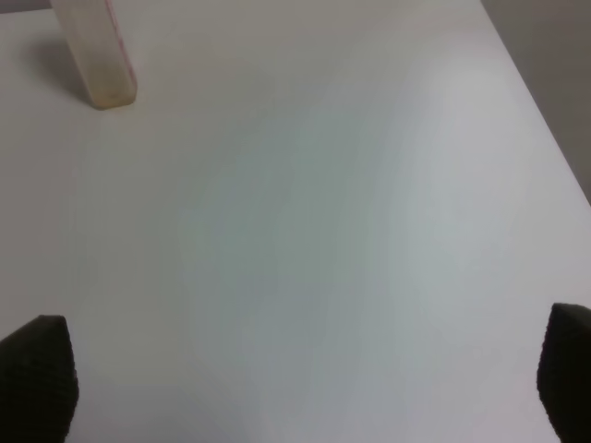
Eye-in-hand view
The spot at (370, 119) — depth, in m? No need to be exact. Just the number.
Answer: 0.50
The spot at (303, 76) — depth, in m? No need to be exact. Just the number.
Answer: 0.54
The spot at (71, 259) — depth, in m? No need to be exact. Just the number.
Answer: 0.40
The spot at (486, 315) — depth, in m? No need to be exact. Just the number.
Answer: 0.38
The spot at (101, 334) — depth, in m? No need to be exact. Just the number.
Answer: 0.36
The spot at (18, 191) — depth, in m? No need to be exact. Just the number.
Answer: 0.43
